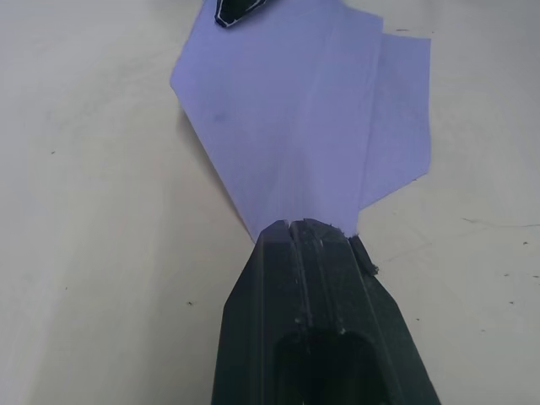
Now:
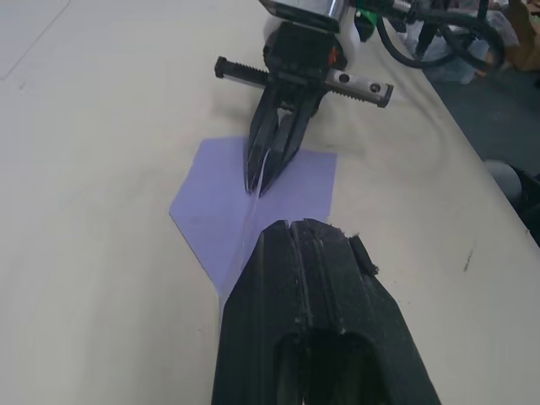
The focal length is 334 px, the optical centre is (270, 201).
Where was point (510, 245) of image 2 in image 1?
out of view
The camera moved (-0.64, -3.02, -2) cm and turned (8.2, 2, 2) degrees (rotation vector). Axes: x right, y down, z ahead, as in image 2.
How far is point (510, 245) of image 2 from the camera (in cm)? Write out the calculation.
Match in image 1: out of view, so can't triangulate
Estimated depth ≈ 20.1 cm
